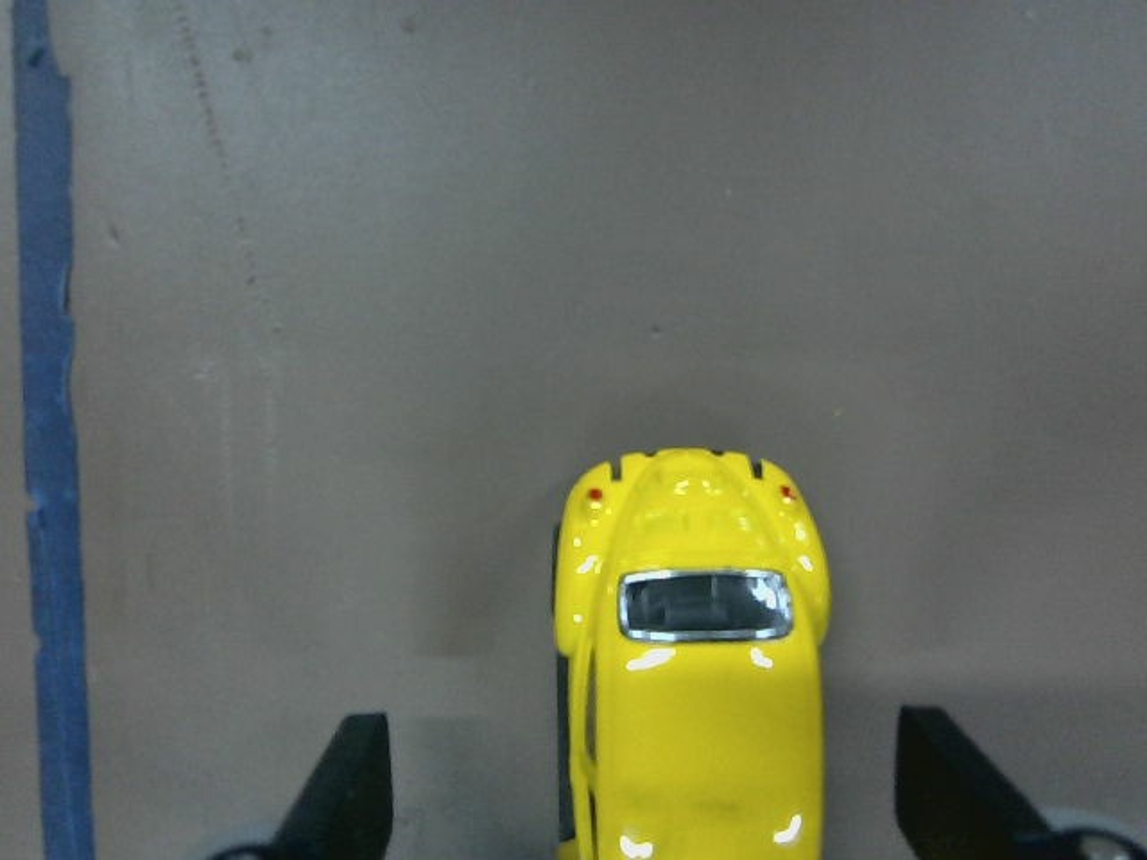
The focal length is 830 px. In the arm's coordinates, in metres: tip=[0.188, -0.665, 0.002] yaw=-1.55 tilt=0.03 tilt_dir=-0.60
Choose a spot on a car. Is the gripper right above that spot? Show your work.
Car: at (694, 595)
Where the gripper would land: (640, 735)
Offset right in the image ≈ 0.007 m
Offset up in the image ≈ 0.035 m
Image right, in the arm's axes = (cos(yaw), sin(yaw)) = (cos(-1.55), sin(-1.55)) = (0.021, -1.000)
Image up, in the arm's axes = (-sin(yaw), cos(yaw)) = (1.000, 0.021)
Move = offset right * image right + offset up * image up = 0.007 * (0.021, -1.000) + 0.035 * (1.000, 0.021) = (0.035, -0.006) m
New position = tip + move = (0.188, -0.665) + (0.035, -0.006) = (0.223, -0.671) m
Length of the move = sqrt(0.035^2 + (-0.006)^2) = 0.036 m
Lined up (within 0.02 m)? 0.036 >= 0.02, so no
